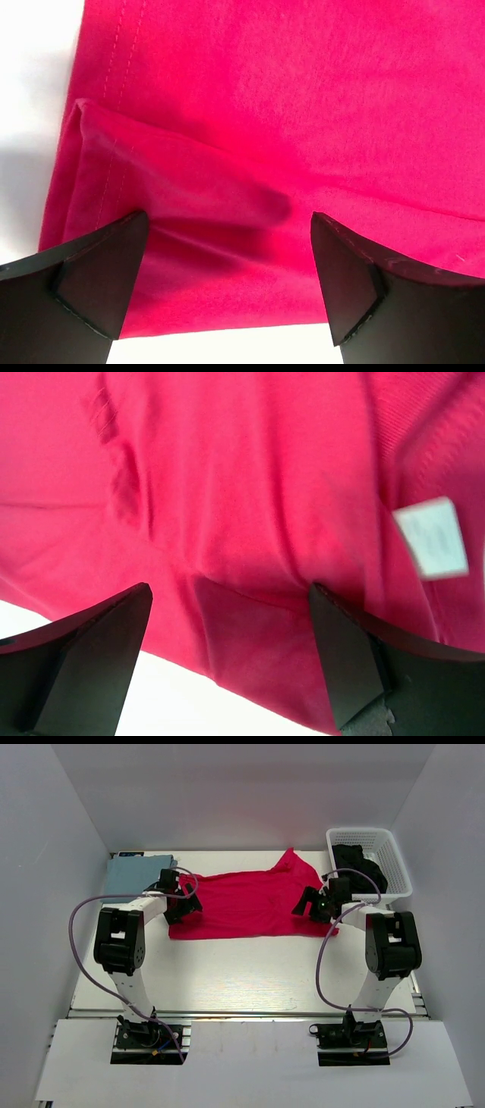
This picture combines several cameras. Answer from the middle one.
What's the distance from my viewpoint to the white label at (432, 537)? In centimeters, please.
11.4

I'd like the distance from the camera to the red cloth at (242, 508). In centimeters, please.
15.0

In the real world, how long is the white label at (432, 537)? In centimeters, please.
3.1

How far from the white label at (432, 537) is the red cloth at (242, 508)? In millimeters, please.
84

